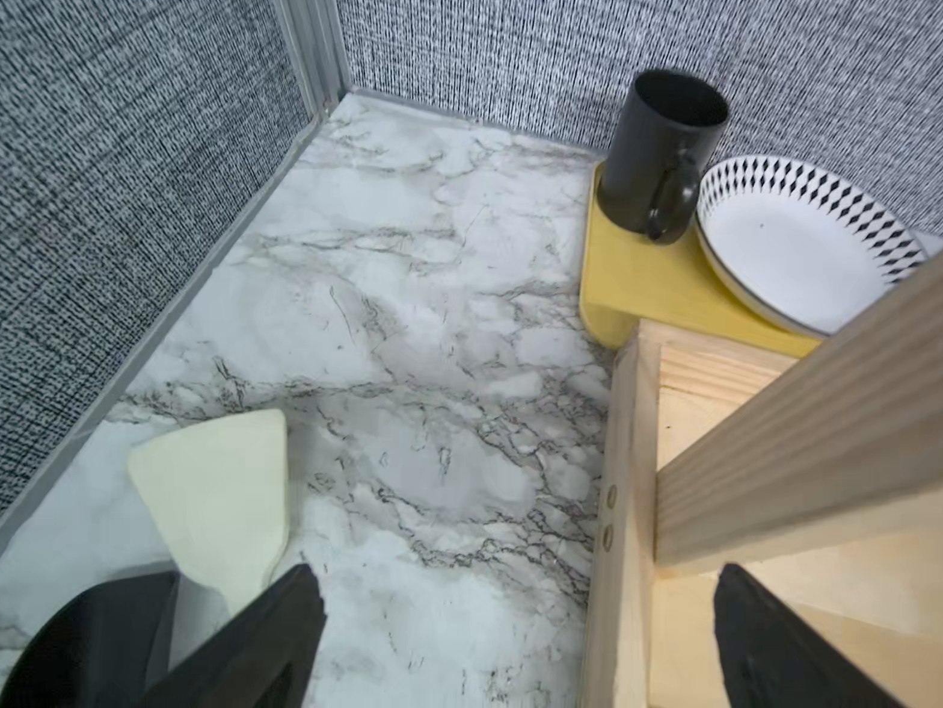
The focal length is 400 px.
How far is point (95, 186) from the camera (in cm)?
27.5
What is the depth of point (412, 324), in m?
0.29
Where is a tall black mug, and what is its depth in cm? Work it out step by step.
Location: (690, 109)
Endpoints: (613, 136), (702, 170)
Size in the image = √((702 − 613)² + (170 − 136)²) = 95 px
Physical size ≈ 7.5 cm
Distance from the camera = focal length × physical size / size in the image = 400 × 7.5 / 95 = 31.6 cm
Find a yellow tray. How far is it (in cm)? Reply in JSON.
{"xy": [637, 280], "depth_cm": 33.6}
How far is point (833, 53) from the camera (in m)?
0.36
